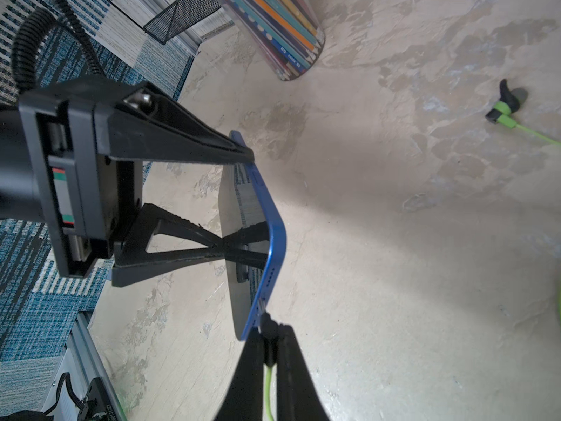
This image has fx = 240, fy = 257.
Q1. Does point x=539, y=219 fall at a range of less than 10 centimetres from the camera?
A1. Nope.

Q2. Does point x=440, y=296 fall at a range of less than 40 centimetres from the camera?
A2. Yep.

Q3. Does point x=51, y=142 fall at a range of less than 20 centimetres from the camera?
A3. Yep.

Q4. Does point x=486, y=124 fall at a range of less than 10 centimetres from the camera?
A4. Nope.

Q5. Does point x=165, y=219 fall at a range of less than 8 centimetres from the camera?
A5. Nope.

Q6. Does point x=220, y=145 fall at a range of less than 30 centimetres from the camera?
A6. Yep.

